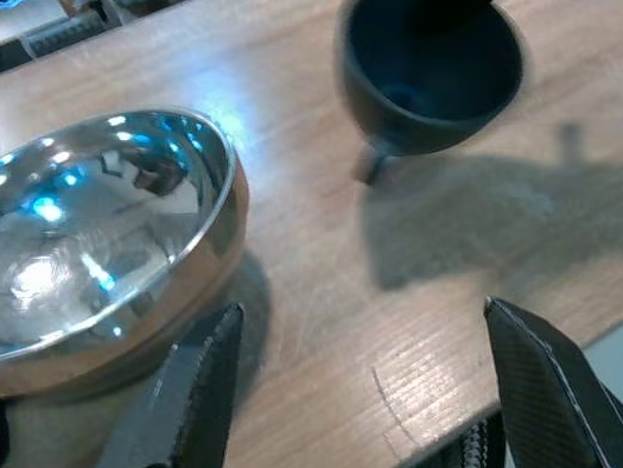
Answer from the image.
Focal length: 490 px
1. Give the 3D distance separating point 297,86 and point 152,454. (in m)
0.398 m
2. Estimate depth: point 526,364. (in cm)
8.8 cm
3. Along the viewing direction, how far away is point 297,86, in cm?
42.9 cm
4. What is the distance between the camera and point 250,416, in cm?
21.3 cm
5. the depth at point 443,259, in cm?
25.6 cm
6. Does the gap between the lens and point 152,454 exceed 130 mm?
no
